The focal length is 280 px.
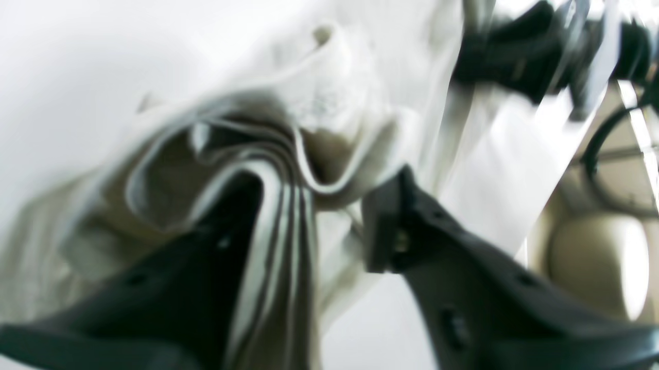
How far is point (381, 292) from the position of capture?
0.705 ft

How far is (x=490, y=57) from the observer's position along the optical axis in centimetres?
24.3

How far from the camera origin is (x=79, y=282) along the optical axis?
0.380 ft

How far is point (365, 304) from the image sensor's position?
0.682 feet

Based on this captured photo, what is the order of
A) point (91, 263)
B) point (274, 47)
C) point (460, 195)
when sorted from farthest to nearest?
point (460, 195), point (274, 47), point (91, 263)

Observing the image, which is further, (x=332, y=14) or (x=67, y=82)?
(x=332, y=14)

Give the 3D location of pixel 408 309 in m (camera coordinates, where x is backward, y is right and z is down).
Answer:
(-0.224, 0.058, 0.097)

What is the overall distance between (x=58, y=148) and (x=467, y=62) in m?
0.29

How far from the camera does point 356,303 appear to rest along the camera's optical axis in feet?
0.67

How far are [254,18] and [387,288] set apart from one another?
0.709 ft

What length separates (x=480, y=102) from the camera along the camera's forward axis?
28.7 centimetres

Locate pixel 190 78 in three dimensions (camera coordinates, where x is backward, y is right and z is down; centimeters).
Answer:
(-16.6, -8.6, -6.5)

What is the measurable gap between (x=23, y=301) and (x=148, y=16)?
154 millimetres

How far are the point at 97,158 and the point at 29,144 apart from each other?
29 millimetres

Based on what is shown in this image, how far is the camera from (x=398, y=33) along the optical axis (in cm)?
21.0

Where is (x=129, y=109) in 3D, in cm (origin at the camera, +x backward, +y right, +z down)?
(-15.2, -11.3, -4.3)

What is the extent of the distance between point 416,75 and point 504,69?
9.0cm

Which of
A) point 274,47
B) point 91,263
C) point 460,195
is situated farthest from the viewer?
point 460,195

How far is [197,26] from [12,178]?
124 millimetres

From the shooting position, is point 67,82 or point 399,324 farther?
point 399,324

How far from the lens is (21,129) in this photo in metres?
0.13

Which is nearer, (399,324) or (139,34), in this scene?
(139,34)

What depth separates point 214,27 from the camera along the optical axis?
0.17 metres
